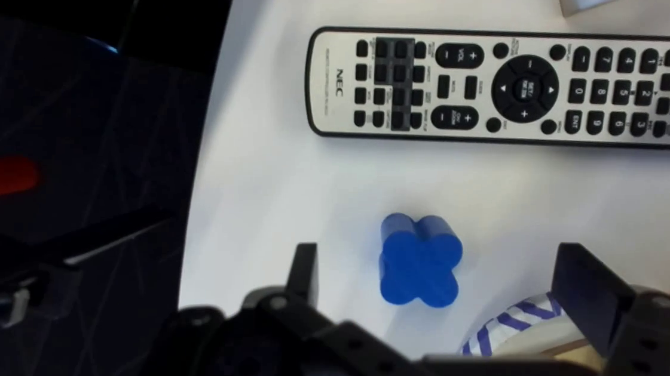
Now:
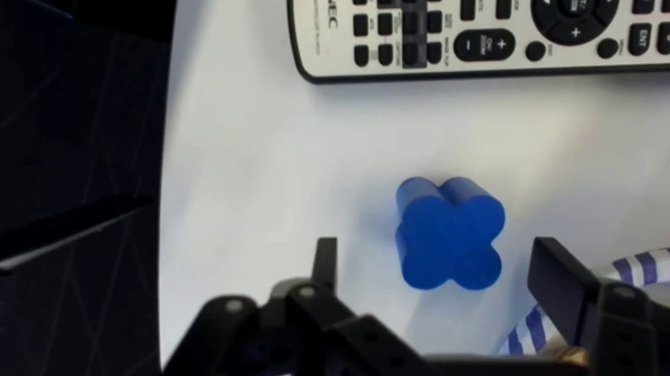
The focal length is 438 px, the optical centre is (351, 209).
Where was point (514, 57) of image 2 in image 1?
[477, 128]
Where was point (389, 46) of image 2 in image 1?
[381, 112]
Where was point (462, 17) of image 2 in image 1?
[438, 95]
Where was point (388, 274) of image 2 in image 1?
[370, 290]
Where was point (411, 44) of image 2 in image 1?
[398, 112]
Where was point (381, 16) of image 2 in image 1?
[376, 90]
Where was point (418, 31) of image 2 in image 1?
[404, 103]
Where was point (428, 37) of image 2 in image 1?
[412, 108]
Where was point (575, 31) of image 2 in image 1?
[524, 113]
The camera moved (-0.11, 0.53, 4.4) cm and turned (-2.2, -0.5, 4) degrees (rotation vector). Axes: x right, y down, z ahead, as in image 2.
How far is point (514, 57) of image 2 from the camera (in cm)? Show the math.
Same point in image 1: (477, 128)
Lens distortion: small
Without the rotation = (477, 128) rotated by (2.2, 0.5, -4) degrees = (476, 101)
Disparity in y = 101 − 57 = 44 px
Pixels from centre = 101 − 209 = -108 px
Depth = (focal length × move down − pixels from centre × move ahead) ÷ disparity = (438 × 0.53 − (-108) × 4.4) ÷ 44 = (232.14 − (-475.2)) ÷ 44 = 707.34 ÷ 44 = 16.1 cm
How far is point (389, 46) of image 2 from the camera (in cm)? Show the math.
Same point in image 1: (381, 112)
Lens distortion: small
Without the rotation = (381, 112) rotated by (2.2, 0.5, -4) degrees = (378, 92)
Disparity in y = 92 − 46 = 46 px
Pixels from centre = 92 − 209 = -117 px
Depth = (focal length × move down − pixels from centre × move ahead) ÷ disparity = (438 × 0.53 − (-117) × 4.4) ÷ 46 = (232.14 − (-514.8)) ÷ 46 = 746.94 ÷ 46 = 16.2 cm
